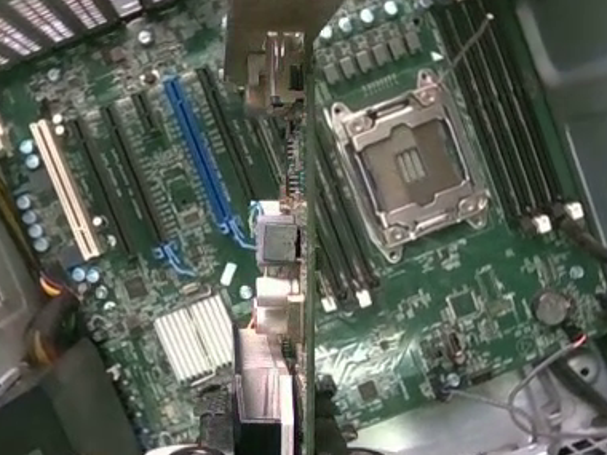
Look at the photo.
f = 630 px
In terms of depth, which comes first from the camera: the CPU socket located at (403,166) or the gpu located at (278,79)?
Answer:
The gpu
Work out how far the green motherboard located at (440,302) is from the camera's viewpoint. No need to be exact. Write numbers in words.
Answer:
Forty centimetres
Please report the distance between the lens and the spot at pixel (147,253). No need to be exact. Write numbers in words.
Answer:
Thirty-eight centimetres
